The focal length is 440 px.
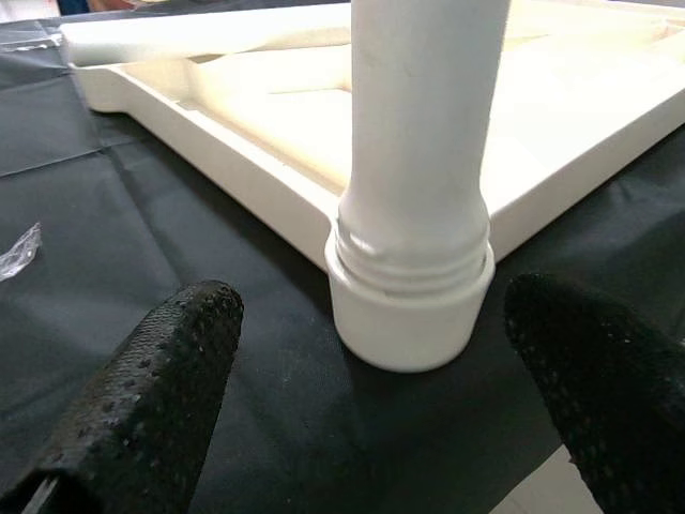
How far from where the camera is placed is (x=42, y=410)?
140 millimetres

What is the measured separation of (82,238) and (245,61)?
0.18 m

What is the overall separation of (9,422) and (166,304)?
0.10 meters

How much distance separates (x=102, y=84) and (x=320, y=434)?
0.987ft

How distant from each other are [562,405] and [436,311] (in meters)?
0.05

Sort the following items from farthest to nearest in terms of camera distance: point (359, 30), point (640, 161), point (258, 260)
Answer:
1. point (640, 161)
2. point (258, 260)
3. point (359, 30)

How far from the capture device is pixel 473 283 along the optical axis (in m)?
0.12

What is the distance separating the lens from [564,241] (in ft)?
0.64

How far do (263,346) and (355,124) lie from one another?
0.09 m

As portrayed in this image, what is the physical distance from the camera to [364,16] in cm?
8.9

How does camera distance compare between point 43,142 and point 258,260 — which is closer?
point 258,260

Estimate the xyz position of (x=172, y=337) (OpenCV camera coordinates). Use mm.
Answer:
(-29, 13, 71)

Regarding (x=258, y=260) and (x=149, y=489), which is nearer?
(x=149, y=489)

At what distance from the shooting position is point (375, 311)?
0.417ft

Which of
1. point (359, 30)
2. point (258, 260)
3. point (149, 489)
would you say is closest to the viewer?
point (149, 489)

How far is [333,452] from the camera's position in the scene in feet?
0.42

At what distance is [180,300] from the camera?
0.272 ft

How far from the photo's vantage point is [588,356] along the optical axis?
0.238 feet

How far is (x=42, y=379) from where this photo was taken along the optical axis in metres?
0.15

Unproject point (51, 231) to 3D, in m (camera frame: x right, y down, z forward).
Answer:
(-0.147, -0.014, 0.213)

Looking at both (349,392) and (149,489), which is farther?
(349,392)

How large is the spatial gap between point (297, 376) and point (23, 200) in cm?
20.1

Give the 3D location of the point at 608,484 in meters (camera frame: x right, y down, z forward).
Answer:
(0.040, 0.034, 0.066)
